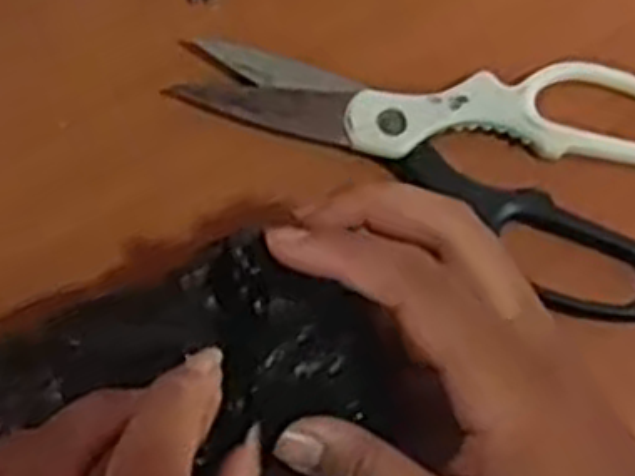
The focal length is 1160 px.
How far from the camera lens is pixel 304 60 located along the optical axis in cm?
45.3

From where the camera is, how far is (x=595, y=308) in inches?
16.90

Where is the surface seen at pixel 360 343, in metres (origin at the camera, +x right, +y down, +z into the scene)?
(0.013, 0.033, 0.369)

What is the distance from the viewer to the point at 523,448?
0.334 m

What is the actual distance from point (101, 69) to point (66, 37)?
2.0cm

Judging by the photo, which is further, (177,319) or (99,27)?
(99,27)

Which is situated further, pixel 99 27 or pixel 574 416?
pixel 99 27

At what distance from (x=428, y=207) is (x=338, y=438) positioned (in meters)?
0.075

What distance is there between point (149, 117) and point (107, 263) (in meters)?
0.061

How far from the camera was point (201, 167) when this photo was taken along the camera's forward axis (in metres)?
0.444

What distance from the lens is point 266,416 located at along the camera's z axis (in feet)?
1.142

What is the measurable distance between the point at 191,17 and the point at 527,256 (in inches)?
6.38

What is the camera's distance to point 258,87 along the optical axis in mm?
446

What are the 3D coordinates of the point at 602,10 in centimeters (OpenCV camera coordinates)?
(11.7, -9.4, 47.9)

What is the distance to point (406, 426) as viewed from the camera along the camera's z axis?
0.367m

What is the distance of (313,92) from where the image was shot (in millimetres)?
442

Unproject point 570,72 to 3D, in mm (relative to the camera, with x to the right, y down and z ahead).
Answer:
(98, -64, 452)

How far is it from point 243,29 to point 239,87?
28 mm

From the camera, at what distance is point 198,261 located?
36.9 cm

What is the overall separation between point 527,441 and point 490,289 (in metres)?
0.045

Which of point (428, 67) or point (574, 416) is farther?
point (428, 67)
